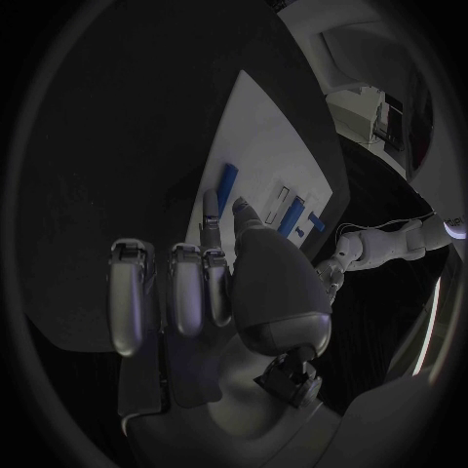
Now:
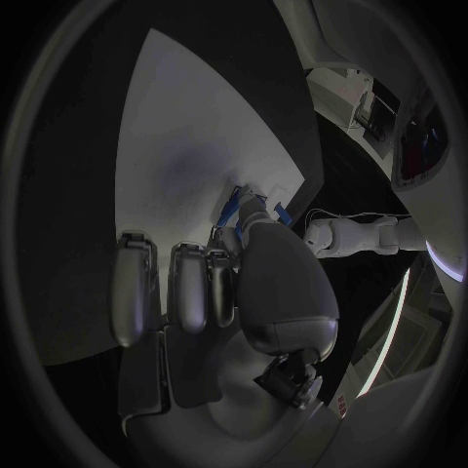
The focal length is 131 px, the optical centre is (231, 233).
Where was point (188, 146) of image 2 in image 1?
[252, 149]
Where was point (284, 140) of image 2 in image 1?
[314, 153]
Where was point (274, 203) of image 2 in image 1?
[308, 211]
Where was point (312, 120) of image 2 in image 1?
[334, 135]
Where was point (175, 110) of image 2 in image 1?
[247, 122]
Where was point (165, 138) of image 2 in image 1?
[239, 140]
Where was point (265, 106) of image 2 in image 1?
[300, 125]
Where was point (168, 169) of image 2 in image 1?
[238, 163]
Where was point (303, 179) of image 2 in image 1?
[331, 192]
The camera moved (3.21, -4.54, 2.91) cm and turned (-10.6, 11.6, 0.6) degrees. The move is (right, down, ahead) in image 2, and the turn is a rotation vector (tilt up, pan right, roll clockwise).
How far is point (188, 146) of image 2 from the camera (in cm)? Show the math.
In image 1: (252, 149)
Lens distortion: too large to triangulate
Depth by eye ≈ 9.5 cm
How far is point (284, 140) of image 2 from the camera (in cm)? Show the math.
In image 1: (314, 153)
Lens distortion: too large to triangulate
Depth by eye ≈ 16.4 cm
